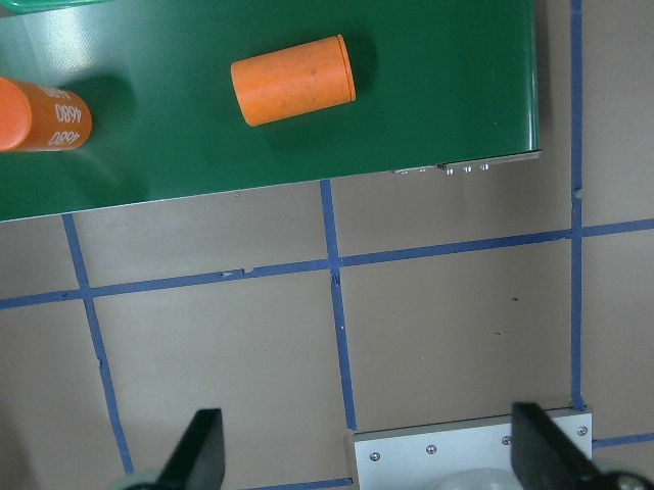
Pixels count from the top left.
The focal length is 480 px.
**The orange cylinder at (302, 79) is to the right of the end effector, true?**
No

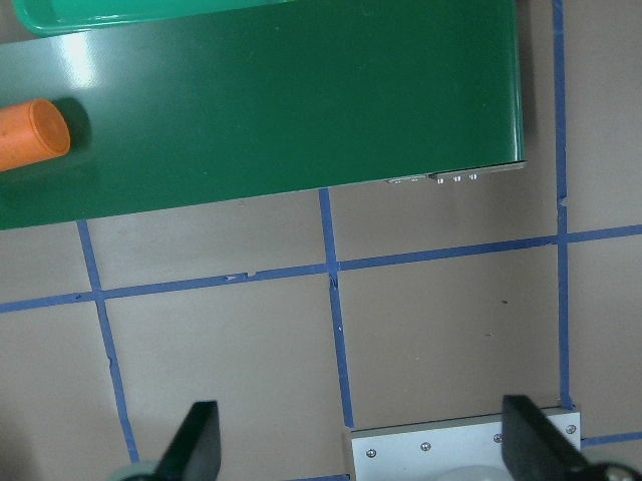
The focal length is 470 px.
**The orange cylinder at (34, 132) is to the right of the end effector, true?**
No

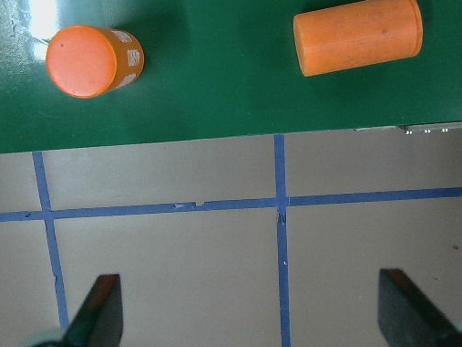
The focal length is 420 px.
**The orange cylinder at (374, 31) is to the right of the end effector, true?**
Yes

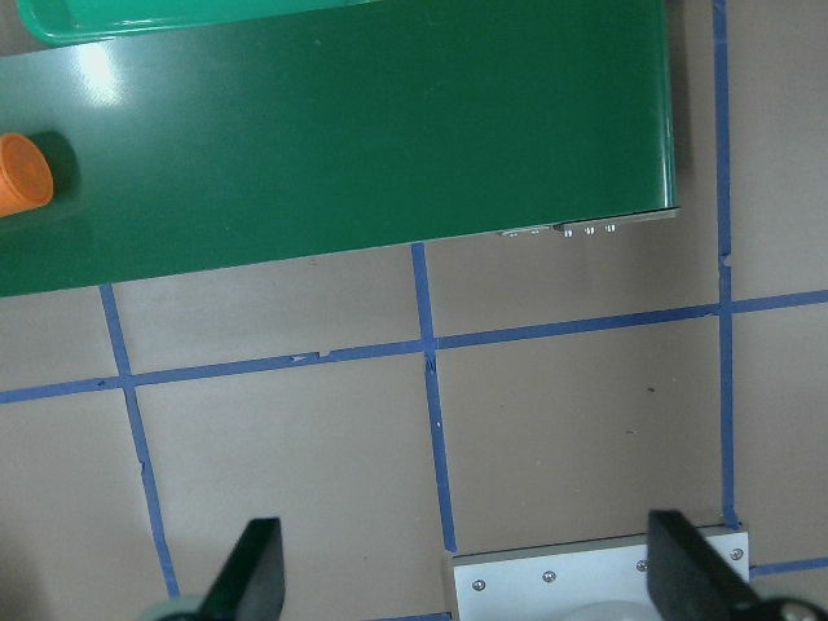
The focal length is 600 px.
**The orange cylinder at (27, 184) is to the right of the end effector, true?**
No

